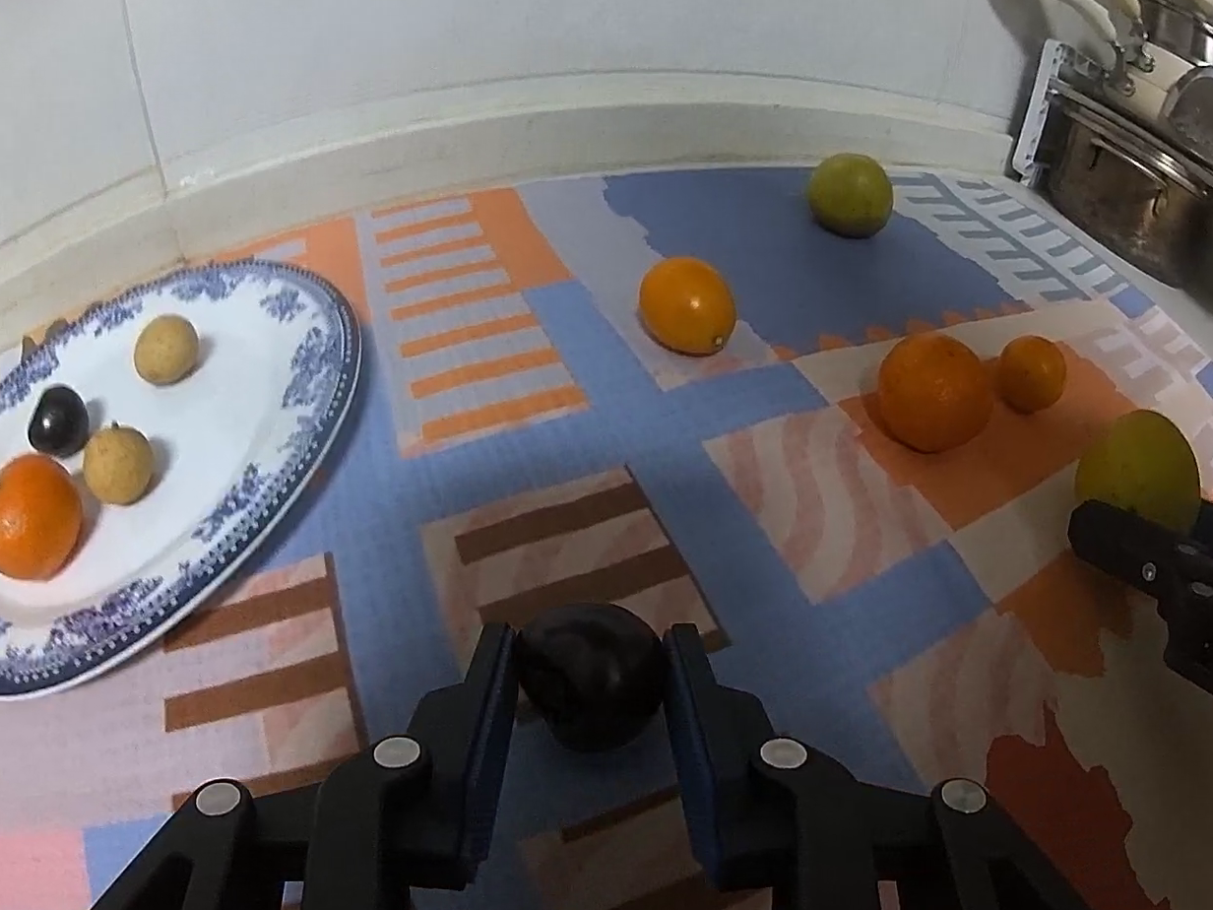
How wide is the dark plum at column 590, row 685 from the gripper's point of view in centimetres? Number only.
=> 2.6
which is deeper the oval orange fruit at column 688, row 304 or the blue-and-white plate at column 281, row 448
=> oval orange fruit
The oval orange fruit at column 688, row 304 — how wide is it in reality in centimetres? Number only.
=> 3.4
How much distance separates the camera from the dark plum at column 590, row 685 in centimetres? Number only.
=> 10.0
